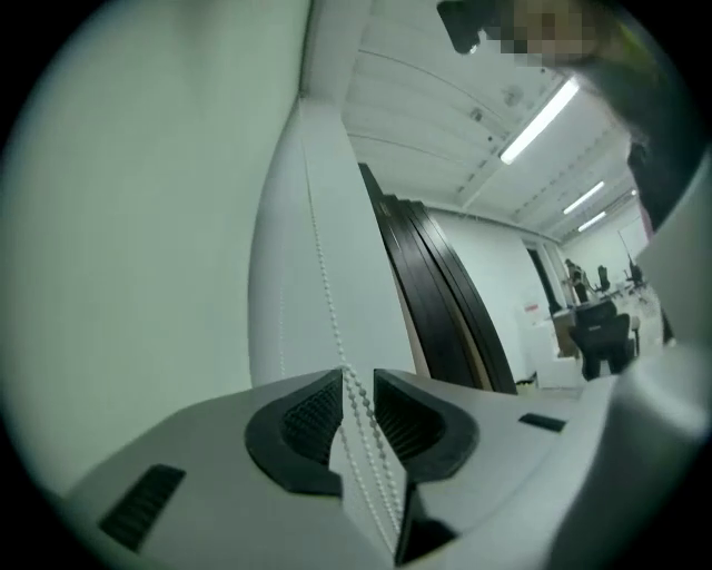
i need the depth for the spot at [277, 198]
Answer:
The spot at [277, 198] sits about 30.5 centimeters away.
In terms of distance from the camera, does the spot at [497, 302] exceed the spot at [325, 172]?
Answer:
Yes
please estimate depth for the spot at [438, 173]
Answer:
162.4 centimeters.
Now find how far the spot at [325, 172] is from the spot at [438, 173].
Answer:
I get 192.2 centimeters.
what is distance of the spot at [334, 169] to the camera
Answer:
Around 38.2 centimeters.
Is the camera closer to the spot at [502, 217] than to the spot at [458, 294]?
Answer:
No
